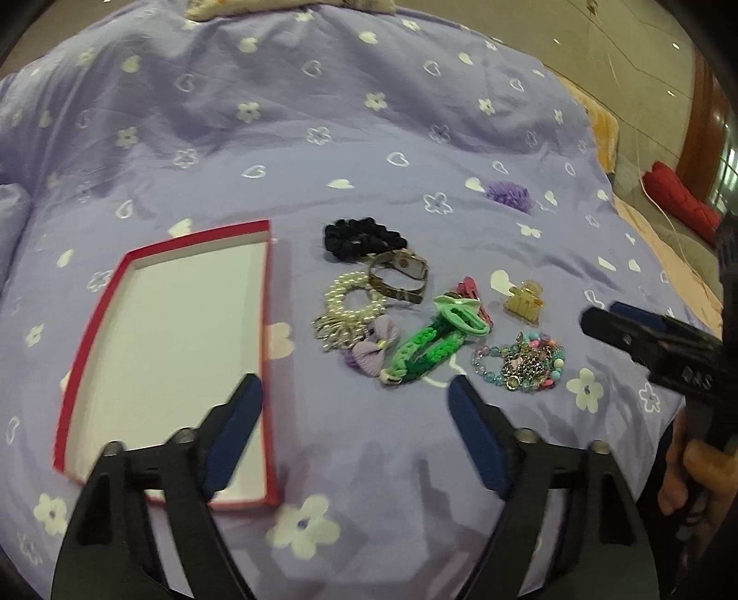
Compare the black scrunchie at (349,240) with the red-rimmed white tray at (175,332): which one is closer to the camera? That would be the red-rimmed white tray.
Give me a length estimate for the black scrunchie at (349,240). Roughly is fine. I'd say 8 cm.
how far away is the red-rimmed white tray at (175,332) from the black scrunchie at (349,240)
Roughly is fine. Roughly 20 cm.
